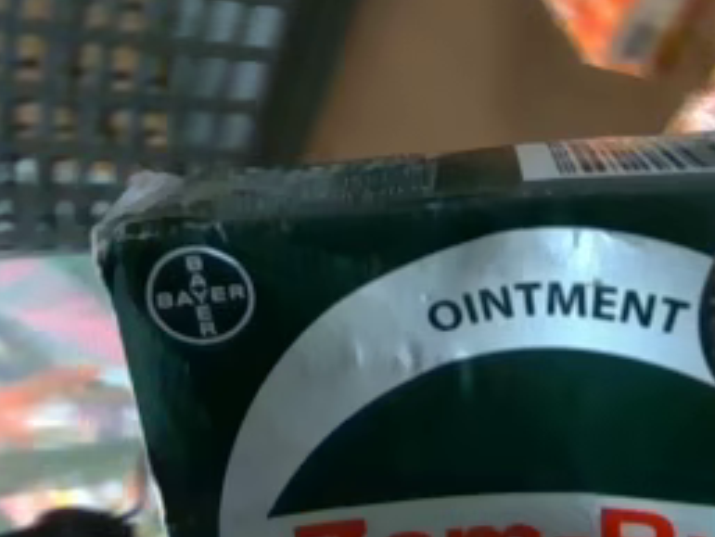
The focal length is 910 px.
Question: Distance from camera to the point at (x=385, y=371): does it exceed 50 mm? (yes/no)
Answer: Yes.

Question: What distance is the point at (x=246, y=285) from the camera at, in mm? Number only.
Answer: 66

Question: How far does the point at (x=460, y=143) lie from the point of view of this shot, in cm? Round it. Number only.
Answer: 42

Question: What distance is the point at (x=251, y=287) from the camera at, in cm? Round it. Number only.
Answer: 7

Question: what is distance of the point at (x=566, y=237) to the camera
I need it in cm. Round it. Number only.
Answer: 6

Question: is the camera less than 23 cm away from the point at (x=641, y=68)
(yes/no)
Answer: No.

